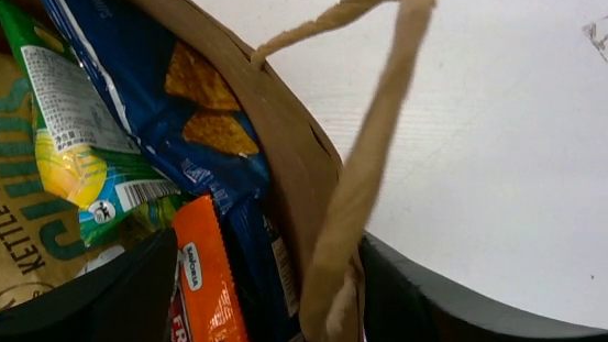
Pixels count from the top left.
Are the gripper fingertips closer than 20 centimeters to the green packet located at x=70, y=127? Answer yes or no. yes
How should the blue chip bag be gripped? Gently, to avoid crushing the chips
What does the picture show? A brown paper bag with twisted handles holds several colorful snack packets on a white surface, with dark gripper fingers at the bottom.
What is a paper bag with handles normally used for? It is used for carrying shopping or other items.
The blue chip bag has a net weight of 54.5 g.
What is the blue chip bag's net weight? 54.5 g
